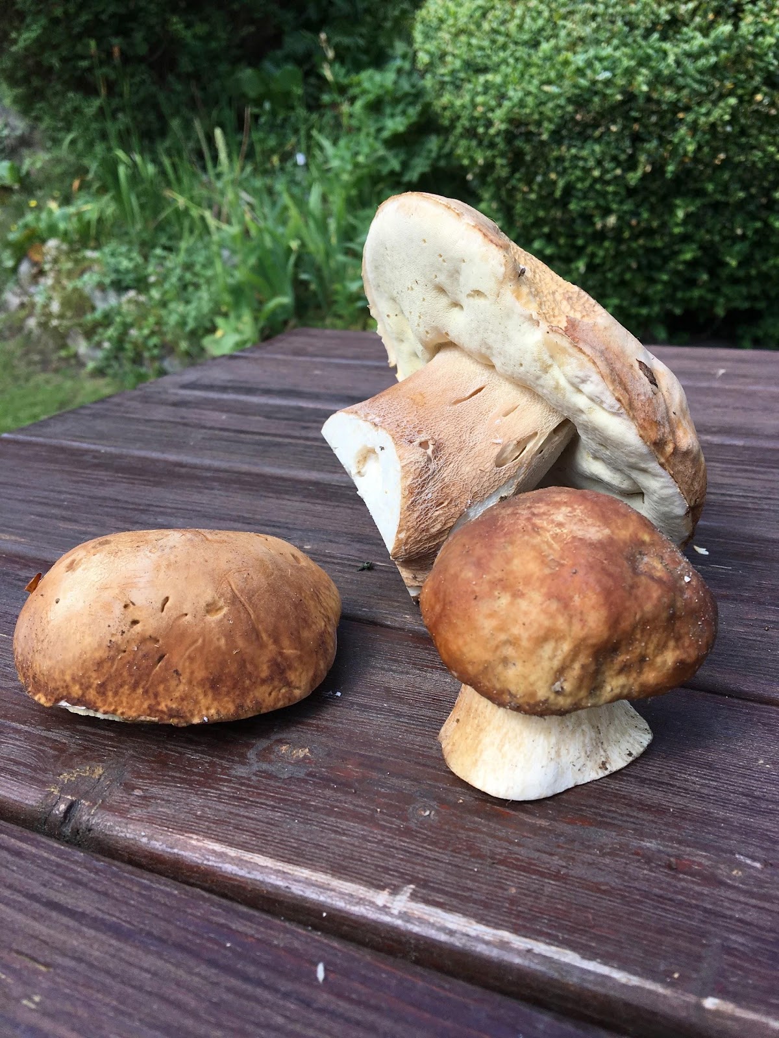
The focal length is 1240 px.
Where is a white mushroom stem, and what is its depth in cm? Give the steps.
Location: (443, 453)
Edge pixels: (363, 501), (538, 397)
Size in the image = √((538 - 363)² + (501 - 397)²) = 204 px
True size ≈ 7.2 cm
Distance = focal length · true size / size in the image = 1240 · 7.2 / 204 = 43.8 cm
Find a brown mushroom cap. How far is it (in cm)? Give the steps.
Location: (179, 626)
Edge pixels: (13, 638), (337, 617)
Size in the image = √((337 - 13)² + (638 - 617)²) = 325 px
True size ≈ 10.1 cm
Distance = focal length · true size / size in the image = 1240 · 10.1 / 325 = 38.5 cm
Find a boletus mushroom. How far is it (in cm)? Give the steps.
Location: (503, 388)
Edge pixels: (363, 279), (693, 525)
Size in the image = √((693 - 363)² + (525 - 279)²) = 412 px
True size ≈ 14.2 cm
Distance = focal length · true size / size in the image = 1240 · 14.2 / 412 = 42.7 cm
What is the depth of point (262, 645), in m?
0.391
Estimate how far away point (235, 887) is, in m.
0.347
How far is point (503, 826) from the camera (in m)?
0.362
